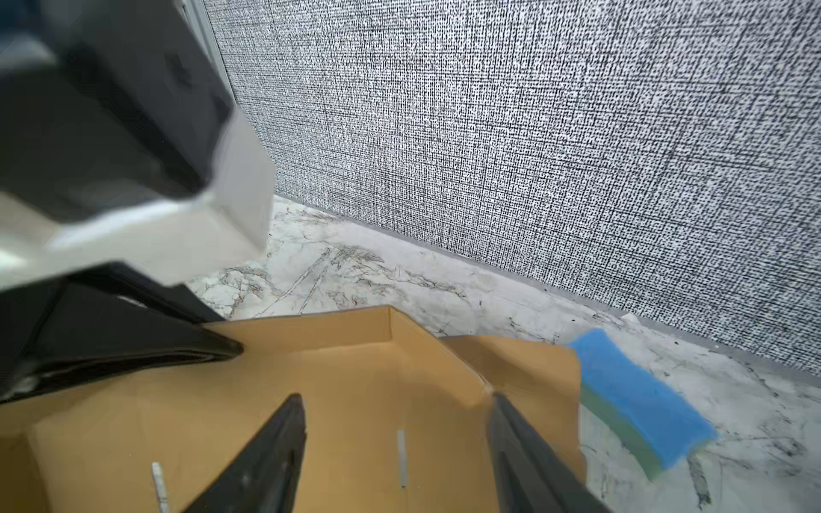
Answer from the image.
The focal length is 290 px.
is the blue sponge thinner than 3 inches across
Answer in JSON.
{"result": true}
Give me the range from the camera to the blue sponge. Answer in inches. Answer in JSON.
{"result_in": 9.3}
